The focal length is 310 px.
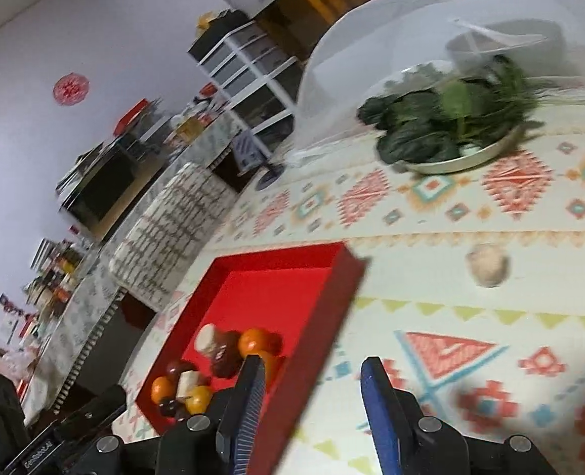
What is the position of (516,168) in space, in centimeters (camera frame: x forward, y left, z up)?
(23.6, -21.1, 7.5)

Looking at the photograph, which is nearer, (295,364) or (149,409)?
(295,364)

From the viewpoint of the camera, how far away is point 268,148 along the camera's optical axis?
5.860 ft

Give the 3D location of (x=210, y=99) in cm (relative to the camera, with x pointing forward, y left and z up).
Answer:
(176.4, 51.5, 87.2)

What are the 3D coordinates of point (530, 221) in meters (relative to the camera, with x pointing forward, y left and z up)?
(0.193, -0.186, 0.020)

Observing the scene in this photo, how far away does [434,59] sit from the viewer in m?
0.44

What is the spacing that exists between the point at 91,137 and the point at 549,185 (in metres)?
2.10

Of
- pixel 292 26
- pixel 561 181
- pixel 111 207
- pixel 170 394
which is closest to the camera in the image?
pixel 561 181

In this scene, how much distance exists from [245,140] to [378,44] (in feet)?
1.03

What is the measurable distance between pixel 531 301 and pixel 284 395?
0.19m

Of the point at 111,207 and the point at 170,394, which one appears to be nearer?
the point at 170,394

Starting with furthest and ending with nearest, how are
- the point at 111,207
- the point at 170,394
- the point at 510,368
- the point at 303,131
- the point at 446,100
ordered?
the point at 111,207, the point at 303,131, the point at 170,394, the point at 446,100, the point at 510,368

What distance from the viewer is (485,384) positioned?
0.14m

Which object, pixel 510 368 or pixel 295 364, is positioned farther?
pixel 295 364

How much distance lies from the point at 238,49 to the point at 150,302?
123.6cm

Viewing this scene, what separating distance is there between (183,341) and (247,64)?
140.9cm

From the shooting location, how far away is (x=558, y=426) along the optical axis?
94mm

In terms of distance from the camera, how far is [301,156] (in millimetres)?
572

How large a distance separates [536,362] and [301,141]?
0.53m

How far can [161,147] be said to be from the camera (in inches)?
62.52

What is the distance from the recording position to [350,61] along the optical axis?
1.591ft

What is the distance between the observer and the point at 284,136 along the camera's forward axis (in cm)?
164.4

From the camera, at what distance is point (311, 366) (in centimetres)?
22.4
